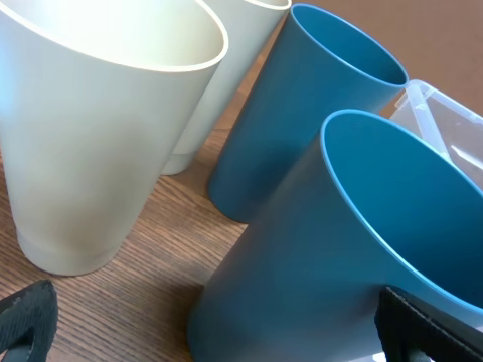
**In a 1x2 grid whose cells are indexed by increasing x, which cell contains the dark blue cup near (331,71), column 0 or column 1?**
Column 1

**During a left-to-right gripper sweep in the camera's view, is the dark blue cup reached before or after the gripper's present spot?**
After

